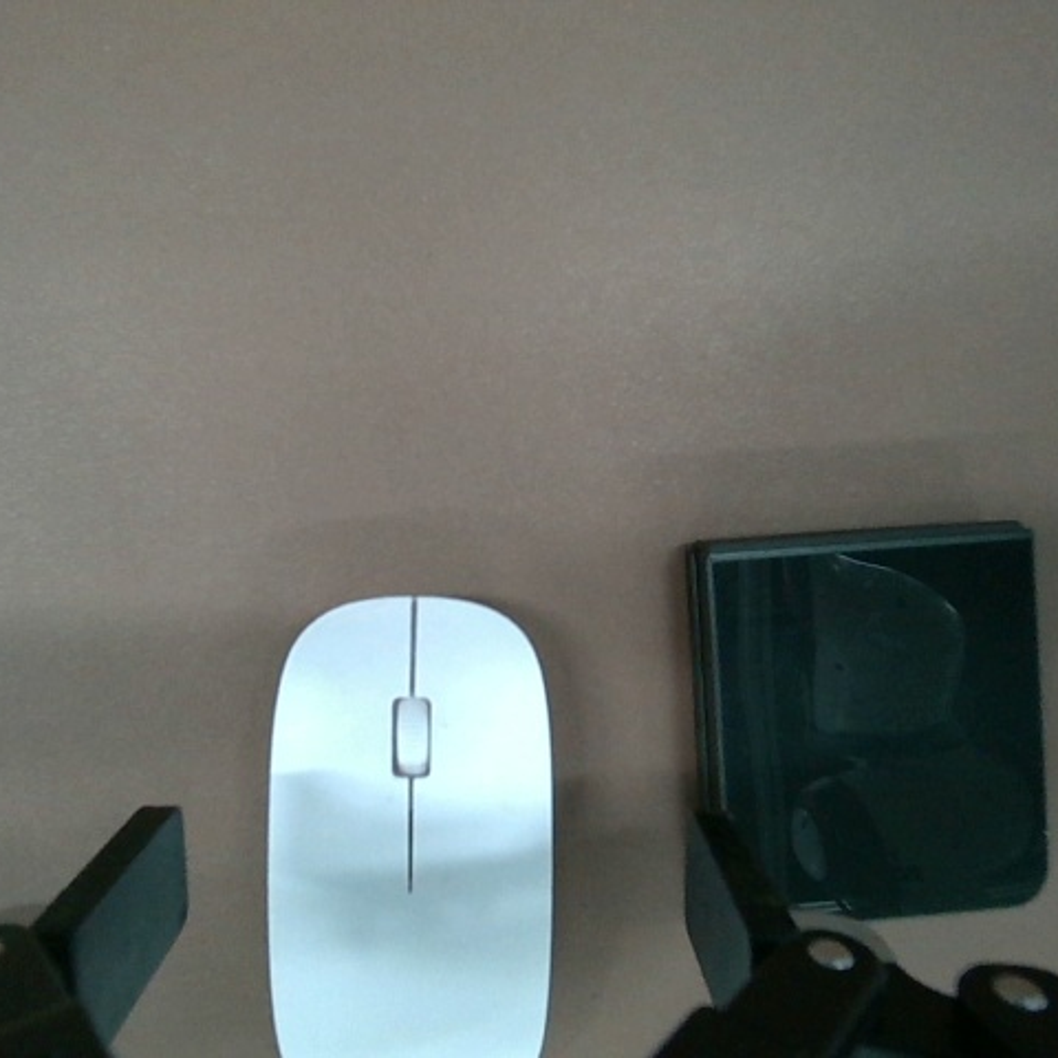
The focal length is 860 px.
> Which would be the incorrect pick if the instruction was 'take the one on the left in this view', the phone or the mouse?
the phone
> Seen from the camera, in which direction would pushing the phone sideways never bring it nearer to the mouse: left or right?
right
